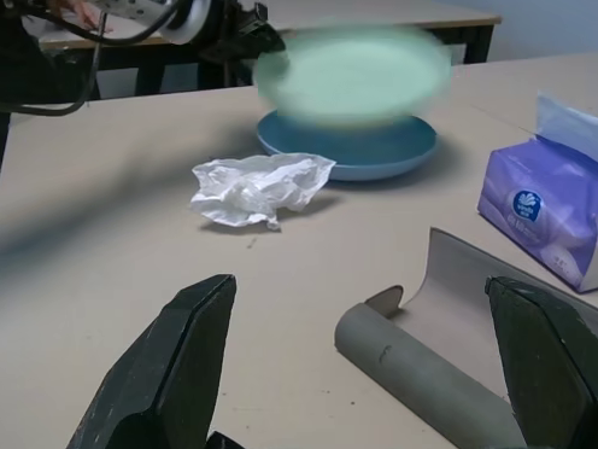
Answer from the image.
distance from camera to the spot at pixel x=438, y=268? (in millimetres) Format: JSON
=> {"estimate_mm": 296}
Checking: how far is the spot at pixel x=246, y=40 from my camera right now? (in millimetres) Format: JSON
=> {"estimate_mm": 476}
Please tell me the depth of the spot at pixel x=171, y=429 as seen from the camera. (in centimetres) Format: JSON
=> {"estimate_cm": 7.9}
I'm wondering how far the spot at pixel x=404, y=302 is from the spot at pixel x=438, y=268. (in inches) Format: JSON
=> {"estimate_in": 1.3}
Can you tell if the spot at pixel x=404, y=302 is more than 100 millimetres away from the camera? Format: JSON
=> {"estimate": true}
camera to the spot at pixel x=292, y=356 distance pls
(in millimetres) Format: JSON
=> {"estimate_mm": 266}
